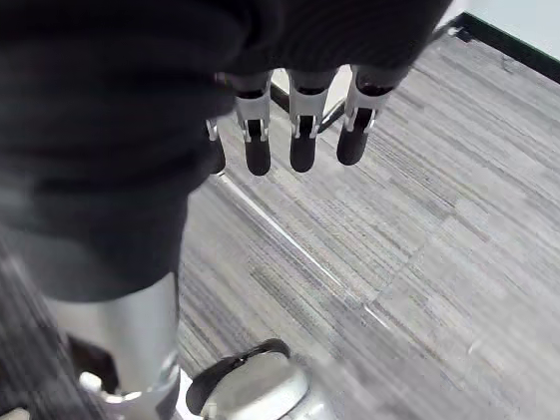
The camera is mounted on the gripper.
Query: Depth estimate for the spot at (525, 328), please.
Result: 0.601 meters.
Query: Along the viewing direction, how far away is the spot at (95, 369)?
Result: 0.072 meters.
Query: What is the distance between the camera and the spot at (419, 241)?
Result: 0.672 meters.
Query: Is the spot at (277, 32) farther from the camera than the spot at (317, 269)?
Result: No.
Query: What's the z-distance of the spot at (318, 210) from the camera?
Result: 0.703 meters.
